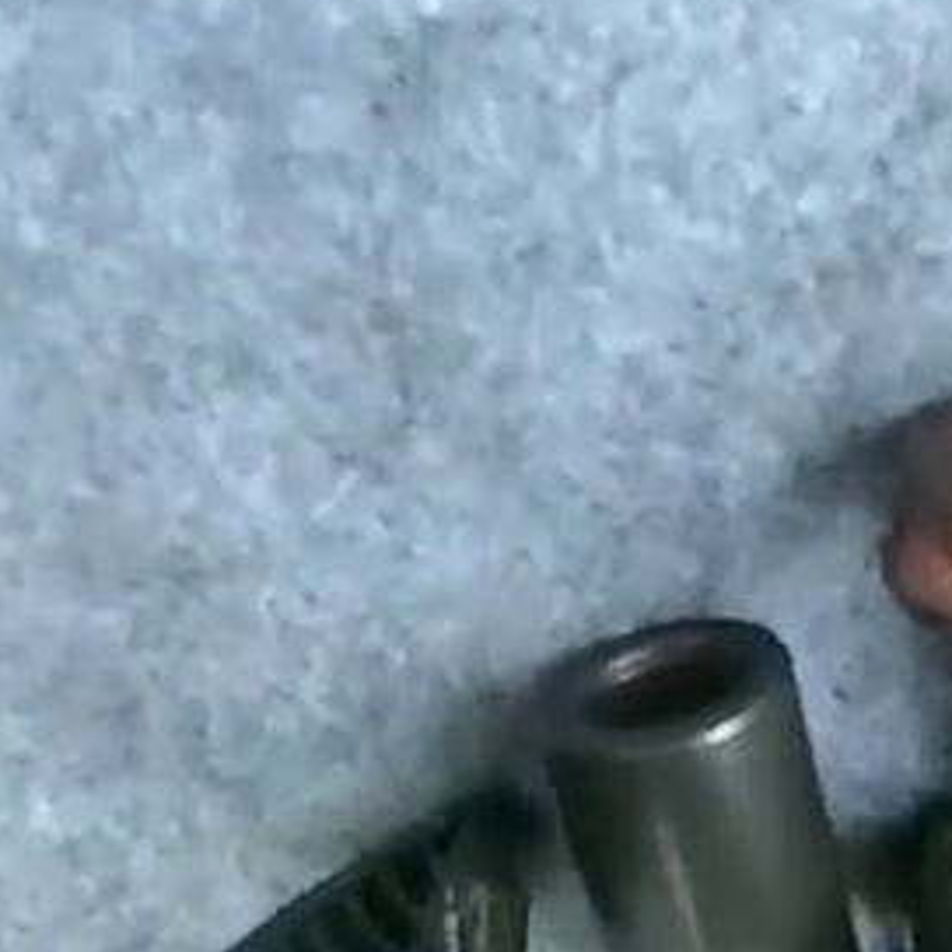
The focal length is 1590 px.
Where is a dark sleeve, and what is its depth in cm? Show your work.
Location: (705, 887)
Edge pixels: (597, 917), (837, 854)
Size in the image = √((837 - 597)² + (917 - 854)²) = 248 px
Real size ≈ 1.9 cm
Depth = focal length · real size / size in the image = 1590 · 1.9 / 248 = 12.2 cm
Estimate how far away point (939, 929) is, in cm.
11.9
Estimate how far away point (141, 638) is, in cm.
12.2
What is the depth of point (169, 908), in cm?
13.2
